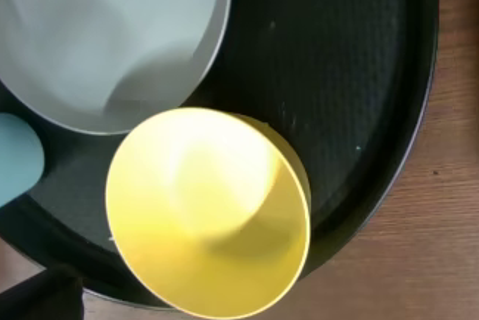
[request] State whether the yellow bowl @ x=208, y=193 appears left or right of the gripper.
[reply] The answer is left.
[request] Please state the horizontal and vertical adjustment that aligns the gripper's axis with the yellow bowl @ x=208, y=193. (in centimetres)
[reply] Move 6 cm to the left and 10 cm down.
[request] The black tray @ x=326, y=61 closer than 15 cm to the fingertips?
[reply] nope
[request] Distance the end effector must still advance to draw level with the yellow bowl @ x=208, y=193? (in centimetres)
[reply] Roughly 18 cm.
